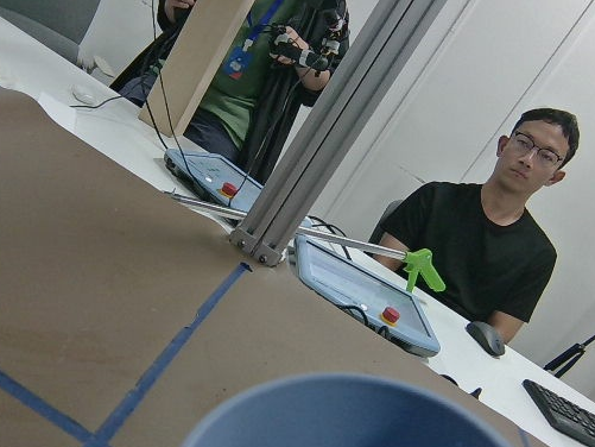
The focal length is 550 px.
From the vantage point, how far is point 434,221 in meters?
1.59

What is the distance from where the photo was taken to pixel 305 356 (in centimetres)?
54.6

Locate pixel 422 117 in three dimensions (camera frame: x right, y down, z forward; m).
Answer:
(0.564, -0.482, 2.499)

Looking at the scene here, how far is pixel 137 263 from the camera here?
51.6cm

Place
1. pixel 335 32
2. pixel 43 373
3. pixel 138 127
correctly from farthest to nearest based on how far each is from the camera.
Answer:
pixel 335 32 → pixel 138 127 → pixel 43 373

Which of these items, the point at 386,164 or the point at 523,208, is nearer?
the point at 523,208

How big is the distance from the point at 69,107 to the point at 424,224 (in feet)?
3.26

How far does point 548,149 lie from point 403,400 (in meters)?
1.47

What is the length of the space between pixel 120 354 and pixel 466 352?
922mm

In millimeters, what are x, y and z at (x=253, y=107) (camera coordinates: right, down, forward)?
(-130, -344, 1627)

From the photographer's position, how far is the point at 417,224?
161.0 centimetres

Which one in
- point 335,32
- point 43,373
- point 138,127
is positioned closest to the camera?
point 43,373

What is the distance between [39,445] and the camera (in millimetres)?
294

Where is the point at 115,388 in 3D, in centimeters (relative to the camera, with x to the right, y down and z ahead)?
(-12.1, 10.9, 36.2)

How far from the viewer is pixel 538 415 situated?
3.529 feet

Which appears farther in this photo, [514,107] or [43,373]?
[514,107]

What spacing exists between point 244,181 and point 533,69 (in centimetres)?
172.6

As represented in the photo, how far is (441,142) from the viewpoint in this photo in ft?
8.24

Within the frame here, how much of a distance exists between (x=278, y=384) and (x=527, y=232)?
1523 millimetres

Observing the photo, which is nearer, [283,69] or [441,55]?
[283,69]

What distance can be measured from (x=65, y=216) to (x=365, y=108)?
332mm

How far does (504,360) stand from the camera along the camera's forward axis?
4.120 feet

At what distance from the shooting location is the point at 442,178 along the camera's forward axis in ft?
8.35
